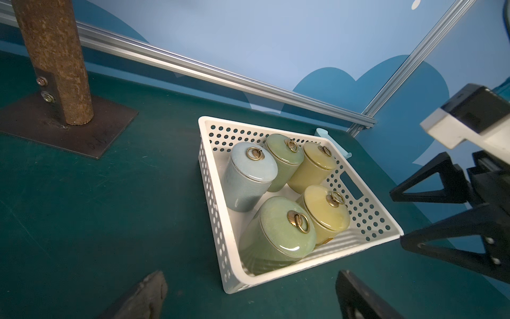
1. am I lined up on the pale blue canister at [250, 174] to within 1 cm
nope
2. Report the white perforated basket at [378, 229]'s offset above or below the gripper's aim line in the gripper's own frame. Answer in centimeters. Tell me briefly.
It's 16.3 cm down.
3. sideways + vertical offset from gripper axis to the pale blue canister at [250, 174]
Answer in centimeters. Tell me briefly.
You'd move 0.2 cm left and 2.6 cm down.
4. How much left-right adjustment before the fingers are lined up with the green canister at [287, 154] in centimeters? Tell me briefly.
Something like 6.2 cm right.
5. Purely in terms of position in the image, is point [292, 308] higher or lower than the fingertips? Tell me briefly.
Point [292, 308] is lower in the image.
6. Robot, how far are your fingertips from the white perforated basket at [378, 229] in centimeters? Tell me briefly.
Around 35.8 cm, I'd say.
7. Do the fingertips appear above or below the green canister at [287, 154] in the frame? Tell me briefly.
The fingertips appear below the green canister at [287, 154] in the frame.
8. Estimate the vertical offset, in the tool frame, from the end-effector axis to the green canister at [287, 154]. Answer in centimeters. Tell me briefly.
It's 2.6 cm down.
